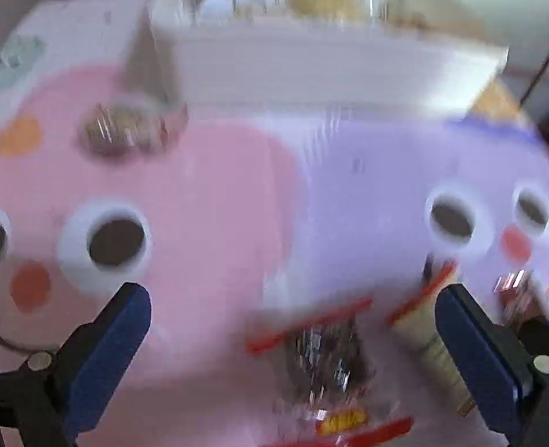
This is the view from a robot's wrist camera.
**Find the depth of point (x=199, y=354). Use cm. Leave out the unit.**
19.1

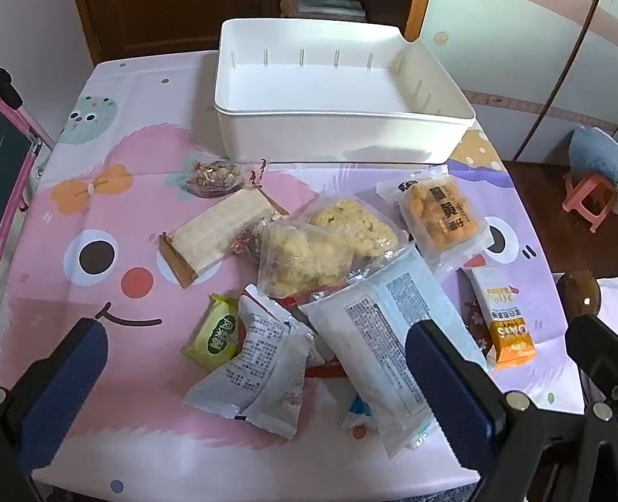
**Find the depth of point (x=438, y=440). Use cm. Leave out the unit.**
28.1

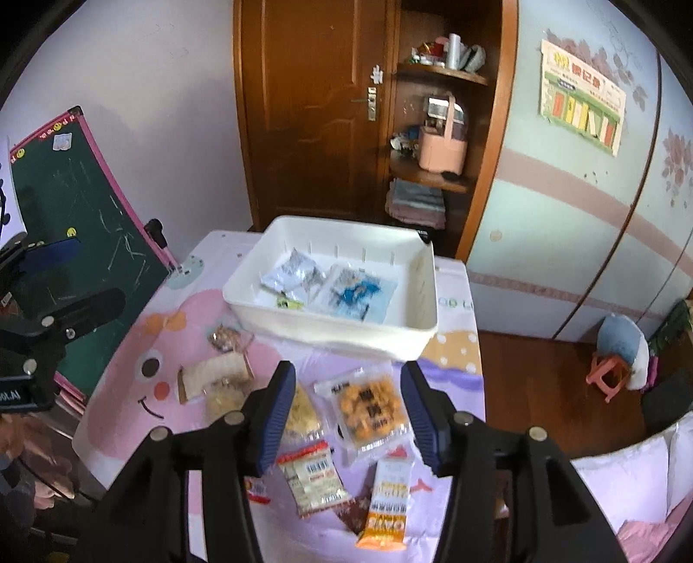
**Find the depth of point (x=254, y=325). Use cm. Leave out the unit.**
39.7

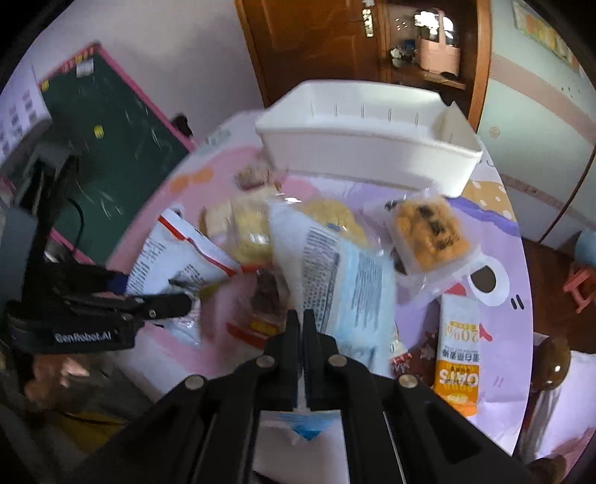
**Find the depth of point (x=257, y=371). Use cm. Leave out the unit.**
7.2

